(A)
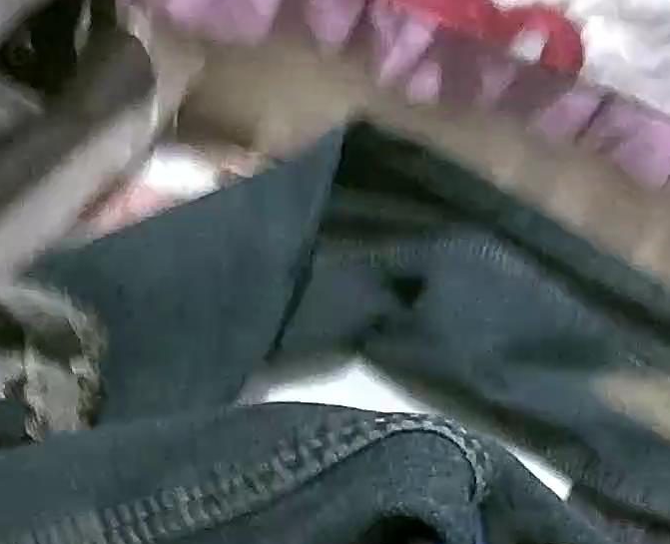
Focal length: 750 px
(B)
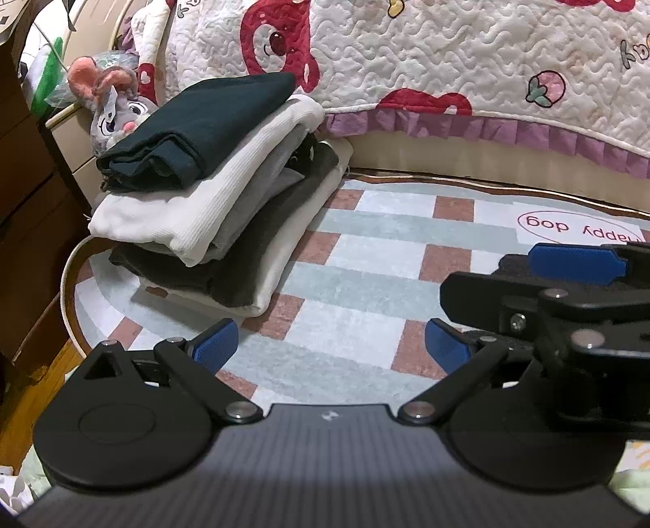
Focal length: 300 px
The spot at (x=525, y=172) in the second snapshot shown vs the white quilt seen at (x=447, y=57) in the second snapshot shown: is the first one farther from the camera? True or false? True.
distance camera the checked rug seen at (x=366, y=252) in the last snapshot About 18.4 inches.
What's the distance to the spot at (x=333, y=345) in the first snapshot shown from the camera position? That's 15.0 inches.
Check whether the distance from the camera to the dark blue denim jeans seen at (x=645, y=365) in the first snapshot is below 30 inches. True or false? True.
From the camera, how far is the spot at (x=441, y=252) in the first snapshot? It's roughly 15.5 inches from the lens.
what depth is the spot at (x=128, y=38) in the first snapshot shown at Depth: 16.2 inches.
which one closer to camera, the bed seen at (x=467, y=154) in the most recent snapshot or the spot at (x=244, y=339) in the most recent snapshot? Closer: the spot at (x=244, y=339) in the most recent snapshot
